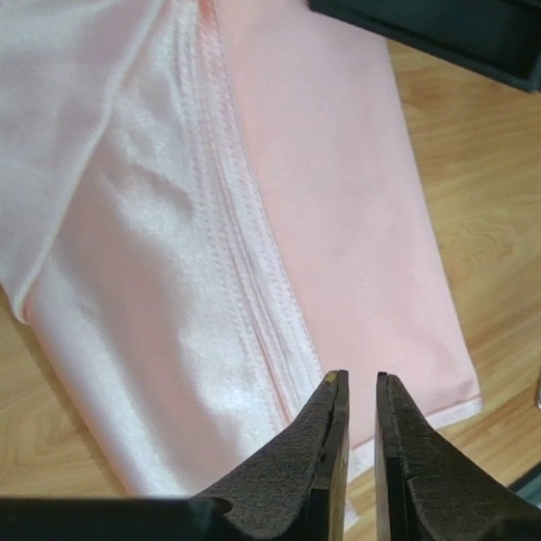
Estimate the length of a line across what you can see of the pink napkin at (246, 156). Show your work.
Actual span ≈ 17.0 cm
Opposite edges: (11, 301), (390, 68)
Apparent span = √((390 − 11)² + (301 − 68)²) = 445 px
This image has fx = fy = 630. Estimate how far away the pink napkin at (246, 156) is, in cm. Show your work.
Distance from the camera = focal length × actual span ÷ apparent span = 630 × 17.0 ÷ 445 = 24.1 cm
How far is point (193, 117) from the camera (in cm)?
21.4
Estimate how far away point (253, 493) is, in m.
0.078
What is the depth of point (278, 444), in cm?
9.8
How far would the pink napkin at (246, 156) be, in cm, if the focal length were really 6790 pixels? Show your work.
Distance from the camera = focal length × actual span ÷ apparent span = 6790 × 17.0 ÷ 445 = 259.4 cm
